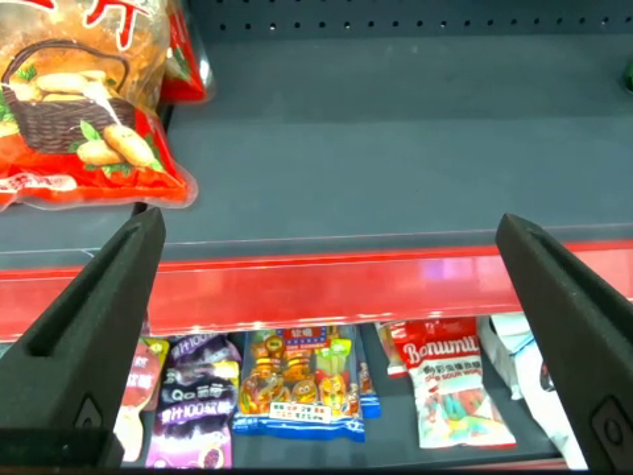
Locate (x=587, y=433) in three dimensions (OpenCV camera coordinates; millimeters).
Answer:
(54, 39, 87)

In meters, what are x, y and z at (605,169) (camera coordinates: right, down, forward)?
(0.189, -0.044, 0.289)

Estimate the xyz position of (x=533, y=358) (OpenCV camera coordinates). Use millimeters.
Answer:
(282, 157, 568)

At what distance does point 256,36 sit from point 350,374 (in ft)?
1.367

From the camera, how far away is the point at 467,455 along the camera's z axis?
0.531 metres

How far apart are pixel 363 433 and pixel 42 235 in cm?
42.8

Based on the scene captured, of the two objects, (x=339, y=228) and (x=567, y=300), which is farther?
(x=339, y=228)

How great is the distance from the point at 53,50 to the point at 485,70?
1.117ft

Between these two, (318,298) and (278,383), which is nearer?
(318,298)

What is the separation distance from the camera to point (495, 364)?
604mm

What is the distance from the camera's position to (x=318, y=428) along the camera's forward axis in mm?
518

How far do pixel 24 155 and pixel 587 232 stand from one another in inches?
12.34

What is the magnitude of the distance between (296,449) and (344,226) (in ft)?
1.273

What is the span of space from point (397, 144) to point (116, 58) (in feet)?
0.608

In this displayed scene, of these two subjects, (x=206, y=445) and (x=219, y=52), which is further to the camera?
(x=206, y=445)

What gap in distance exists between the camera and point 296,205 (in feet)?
0.826

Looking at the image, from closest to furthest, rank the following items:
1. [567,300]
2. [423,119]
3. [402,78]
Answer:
[567,300]
[423,119]
[402,78]

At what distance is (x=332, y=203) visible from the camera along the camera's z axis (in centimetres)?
25.3

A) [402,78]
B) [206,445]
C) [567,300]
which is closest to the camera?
[567,300]

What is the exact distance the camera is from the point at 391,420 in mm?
555

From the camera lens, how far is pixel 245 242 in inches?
8.84

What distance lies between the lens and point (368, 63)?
39.8 cm

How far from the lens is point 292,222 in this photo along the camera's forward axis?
0.787 ft
